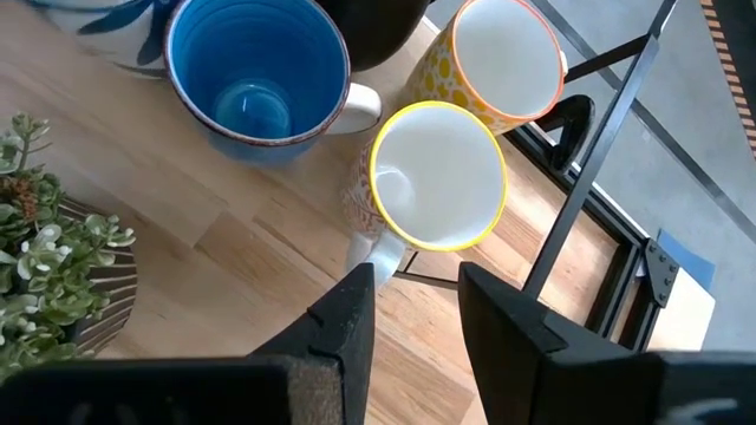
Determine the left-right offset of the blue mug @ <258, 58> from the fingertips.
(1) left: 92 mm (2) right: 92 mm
1
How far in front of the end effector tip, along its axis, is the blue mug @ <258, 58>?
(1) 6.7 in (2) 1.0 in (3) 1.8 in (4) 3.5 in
1
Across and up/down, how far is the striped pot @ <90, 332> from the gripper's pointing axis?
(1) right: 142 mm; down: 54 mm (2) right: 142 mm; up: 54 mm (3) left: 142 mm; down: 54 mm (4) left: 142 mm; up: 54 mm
3
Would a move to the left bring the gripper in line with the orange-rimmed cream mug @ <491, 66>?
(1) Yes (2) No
2
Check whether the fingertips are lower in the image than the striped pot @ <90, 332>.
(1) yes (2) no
2
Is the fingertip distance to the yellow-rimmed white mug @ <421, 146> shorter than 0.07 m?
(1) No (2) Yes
1
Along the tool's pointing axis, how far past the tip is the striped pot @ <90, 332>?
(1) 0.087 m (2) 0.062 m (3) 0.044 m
3
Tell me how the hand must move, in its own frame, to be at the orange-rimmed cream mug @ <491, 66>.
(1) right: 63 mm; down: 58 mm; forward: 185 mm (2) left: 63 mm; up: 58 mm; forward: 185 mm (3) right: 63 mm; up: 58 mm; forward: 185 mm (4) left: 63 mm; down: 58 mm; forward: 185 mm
3
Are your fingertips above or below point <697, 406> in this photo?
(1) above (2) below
1
